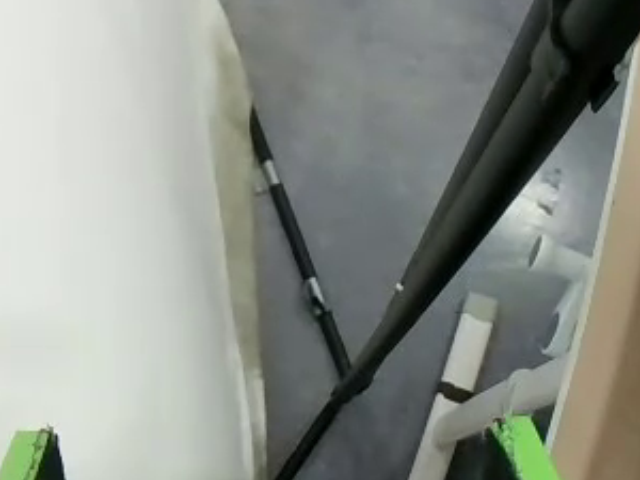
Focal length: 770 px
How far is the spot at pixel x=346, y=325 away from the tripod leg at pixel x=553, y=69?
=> Approximately 1.12 meters.
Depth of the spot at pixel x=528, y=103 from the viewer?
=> Its depth is about 0.29 meters.
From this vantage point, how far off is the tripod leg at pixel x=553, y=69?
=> The depth is 0.26 meters.
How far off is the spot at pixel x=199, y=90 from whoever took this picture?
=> 1.33 meters from the camera.
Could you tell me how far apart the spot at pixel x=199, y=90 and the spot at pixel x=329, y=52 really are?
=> My estimate is 0.32 meters.
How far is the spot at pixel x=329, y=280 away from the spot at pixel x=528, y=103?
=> approx 1.09 meters
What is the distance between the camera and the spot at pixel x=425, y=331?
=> 1.37 meters.
